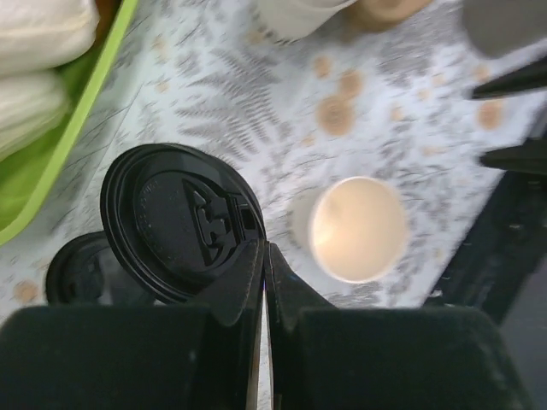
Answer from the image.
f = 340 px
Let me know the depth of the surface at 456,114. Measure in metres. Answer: About 0.422 metres
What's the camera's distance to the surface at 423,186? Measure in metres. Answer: About 0.416 metres
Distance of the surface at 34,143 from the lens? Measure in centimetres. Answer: About 30.0 centimetres
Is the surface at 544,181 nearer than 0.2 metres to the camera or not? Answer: No
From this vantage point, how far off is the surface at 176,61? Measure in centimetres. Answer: About 33.2 centimetres
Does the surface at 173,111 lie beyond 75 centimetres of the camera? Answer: No
